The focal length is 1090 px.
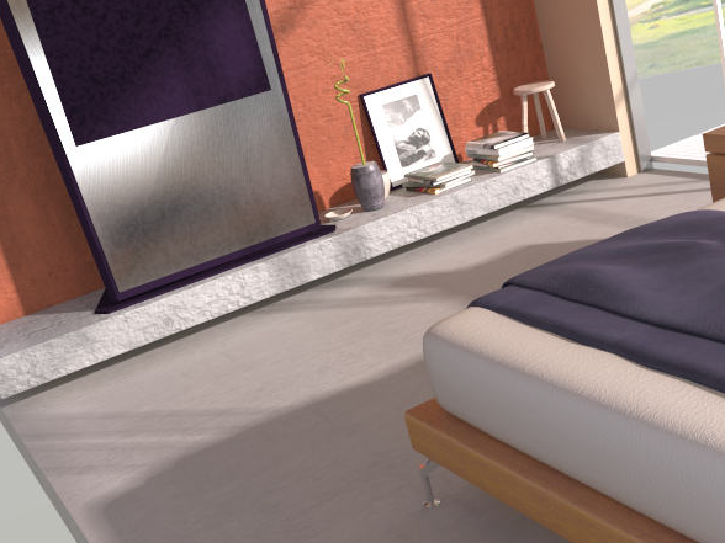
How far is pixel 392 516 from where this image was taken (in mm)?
3228

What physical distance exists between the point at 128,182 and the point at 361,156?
125 cm

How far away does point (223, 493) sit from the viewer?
12.0 feet

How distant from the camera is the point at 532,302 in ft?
9.71

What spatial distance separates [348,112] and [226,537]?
3139 mm

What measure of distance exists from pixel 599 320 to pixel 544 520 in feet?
1.68

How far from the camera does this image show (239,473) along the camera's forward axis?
148 inches

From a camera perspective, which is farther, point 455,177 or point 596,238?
point 455,177

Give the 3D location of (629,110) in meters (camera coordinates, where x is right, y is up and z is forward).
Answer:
(1.52, 0.92, 6.13)

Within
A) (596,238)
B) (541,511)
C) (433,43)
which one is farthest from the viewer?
(433,43)

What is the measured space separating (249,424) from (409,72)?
269cm

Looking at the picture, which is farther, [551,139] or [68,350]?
[551,139]

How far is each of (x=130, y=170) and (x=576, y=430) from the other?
3157 millimetres

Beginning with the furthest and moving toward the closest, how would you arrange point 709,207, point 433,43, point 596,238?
point 433,43 > point 596,238 > point 709,207

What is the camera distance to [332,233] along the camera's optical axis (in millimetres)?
5487

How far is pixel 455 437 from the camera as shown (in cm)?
292

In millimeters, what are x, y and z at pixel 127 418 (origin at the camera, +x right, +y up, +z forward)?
(-952, -596, 4519)

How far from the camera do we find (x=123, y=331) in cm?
502

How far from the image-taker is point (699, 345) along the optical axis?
95.7 inches

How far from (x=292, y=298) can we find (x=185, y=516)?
6.86 ft

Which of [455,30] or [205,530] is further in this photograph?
[455,30]

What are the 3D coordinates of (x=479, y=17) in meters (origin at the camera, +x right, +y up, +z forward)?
(0.67, 1.47, 6.27)

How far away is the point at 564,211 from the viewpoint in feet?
19.2
